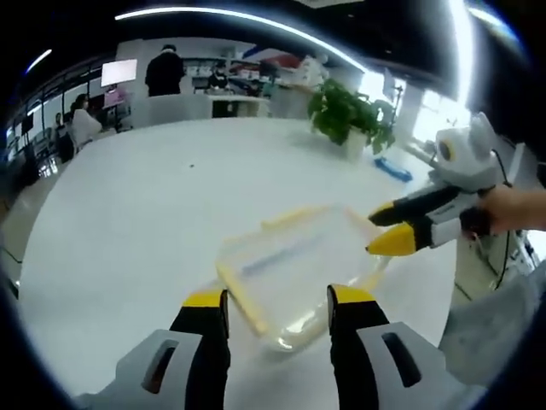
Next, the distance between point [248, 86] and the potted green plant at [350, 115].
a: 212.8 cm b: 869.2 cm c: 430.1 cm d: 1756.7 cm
c: 430.1 cm
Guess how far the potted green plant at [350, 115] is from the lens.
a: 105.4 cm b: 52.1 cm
b: 52.1 cm
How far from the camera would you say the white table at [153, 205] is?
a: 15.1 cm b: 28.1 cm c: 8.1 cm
b: 28.1 cm
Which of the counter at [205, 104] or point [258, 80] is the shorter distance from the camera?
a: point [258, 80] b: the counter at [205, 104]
b: the counter at [205, 104]
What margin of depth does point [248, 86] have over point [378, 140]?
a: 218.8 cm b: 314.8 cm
b: 314.8 cm
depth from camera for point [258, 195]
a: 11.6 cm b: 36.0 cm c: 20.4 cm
b: 36.0 cm
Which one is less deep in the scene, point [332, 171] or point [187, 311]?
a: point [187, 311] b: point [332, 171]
a: point [187, 311]
